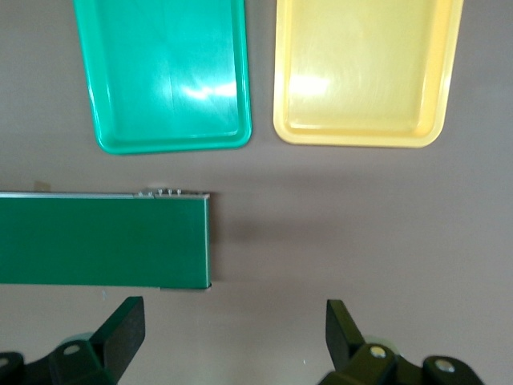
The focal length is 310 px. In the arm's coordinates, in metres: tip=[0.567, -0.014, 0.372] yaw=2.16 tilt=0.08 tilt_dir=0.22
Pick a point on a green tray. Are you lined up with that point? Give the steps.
Green tray: at (166, 60)
Going straight down, the gripper lands at: (256, 186)
Gap right in the image ≈ -0.141 m
Gap up in the image ≈ 0.206 m
Image right, in the arm's axes = (cos(yaw), sin(yaw)) = (cos(2.16), sin(2.16)) = (-0.556, 0.831)
Image up, in the arm's axes = (-sin(yaw), cos(yaw)) = (-0.831, -0.556)
Move = gap right × image right + gap up × image up = -0.141 × (-0.556, 0.831) + 0.206 × (-0.831, -0.556) = (-0.093, -0.232) m
New position = tip + move = (0.567, -0.014) + (-0.093, -0.232) = (0.474, -0.246) m
Length of the move = √((-0.093)² + (-0.232)²) = 0.250 m
Lined up (within 0.02 m)? 0.250 ≥ 0.02, so no
